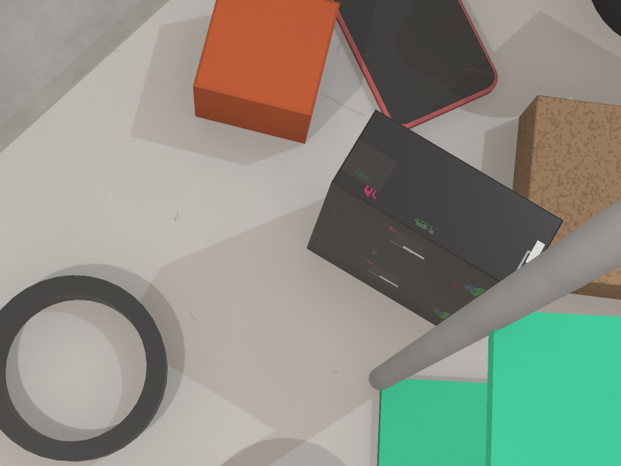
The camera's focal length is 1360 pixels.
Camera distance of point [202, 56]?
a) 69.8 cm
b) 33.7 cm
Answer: a
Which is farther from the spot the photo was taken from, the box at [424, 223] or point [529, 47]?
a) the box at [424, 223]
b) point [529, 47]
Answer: b
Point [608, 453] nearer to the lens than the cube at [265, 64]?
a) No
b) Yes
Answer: b
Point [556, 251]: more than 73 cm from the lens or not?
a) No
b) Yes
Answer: a
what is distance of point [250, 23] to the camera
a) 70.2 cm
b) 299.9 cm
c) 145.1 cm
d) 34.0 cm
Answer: a
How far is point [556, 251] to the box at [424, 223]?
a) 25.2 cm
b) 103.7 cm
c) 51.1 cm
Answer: a
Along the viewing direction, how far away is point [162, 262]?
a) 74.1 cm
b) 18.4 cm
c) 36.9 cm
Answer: a
